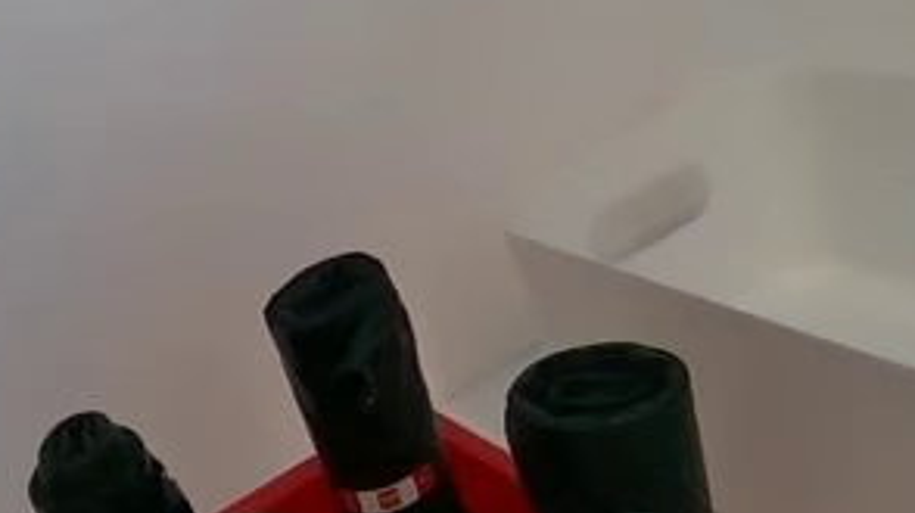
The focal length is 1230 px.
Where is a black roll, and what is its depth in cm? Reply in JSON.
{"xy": [337, 321], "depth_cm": 39.3}
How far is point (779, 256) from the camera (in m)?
0.626
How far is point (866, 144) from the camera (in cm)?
57.9
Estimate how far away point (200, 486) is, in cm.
57.3
